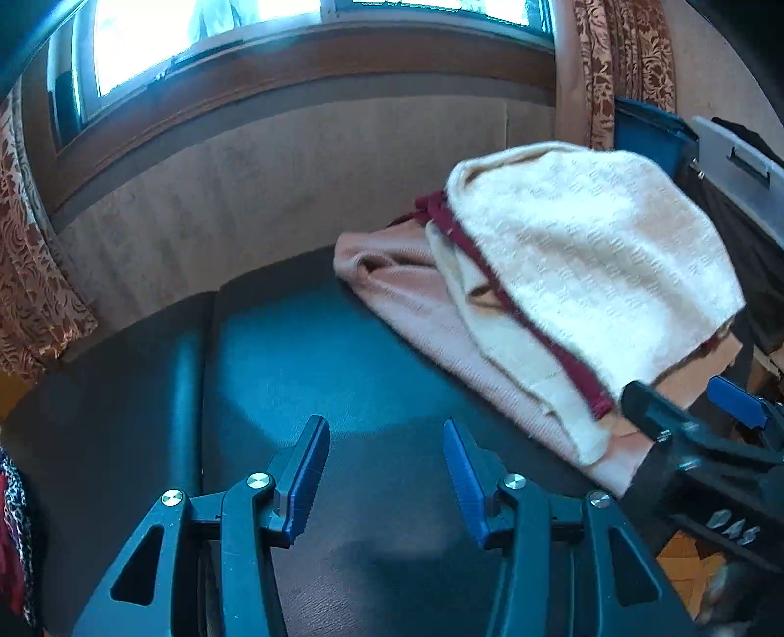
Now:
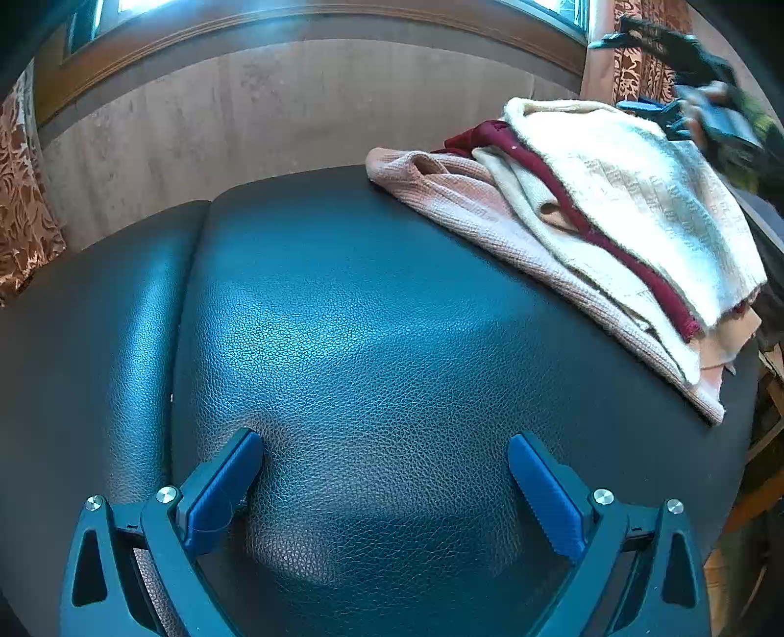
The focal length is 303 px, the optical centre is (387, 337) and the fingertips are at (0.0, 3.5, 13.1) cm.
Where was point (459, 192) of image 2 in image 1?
[400, 287]
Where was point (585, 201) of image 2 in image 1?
[511, 281]
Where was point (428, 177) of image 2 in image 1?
[375, 274]
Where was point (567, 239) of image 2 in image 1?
[494, 322]
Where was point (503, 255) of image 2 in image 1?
[428, 352]
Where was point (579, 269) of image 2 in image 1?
[493, 359]
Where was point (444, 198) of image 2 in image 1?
[387, 296]
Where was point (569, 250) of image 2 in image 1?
[490, 337]
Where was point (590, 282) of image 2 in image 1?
[502, 371]
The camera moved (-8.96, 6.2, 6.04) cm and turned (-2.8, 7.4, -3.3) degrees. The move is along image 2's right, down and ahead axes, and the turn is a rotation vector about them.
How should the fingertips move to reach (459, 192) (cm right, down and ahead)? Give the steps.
In image 1: (400, 287)
Lens distortion: too large to triangulate
Estimated depth: about 25.1 cm
Right of the camera: about 6.7 cm
Down from the camera: about -13.3 cm
From the fingertips = (right, down, depth) - fingertips = (6.7, -13.3, 25.1) - (0.0, 3.5, 13.1) = (6.7, -16.8, 12.0) cm
Is that point where the fingertips would close? no
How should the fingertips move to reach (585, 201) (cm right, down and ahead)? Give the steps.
In image 1: (511, 281)
Lens distortion: too large to triangulate
Estimated depth: about 20.1 cm
Right of the camera: about 17.1 cm
Down from the camera: about -11.8 cm
From the fingertips = (right, down, depth) - fingertips = (17.1, -11.8, 20.1) - (0.0, 3.5, 13.1) = (17.1, -15.3, 7.0) cm
Is that point where the fingertips would close? no
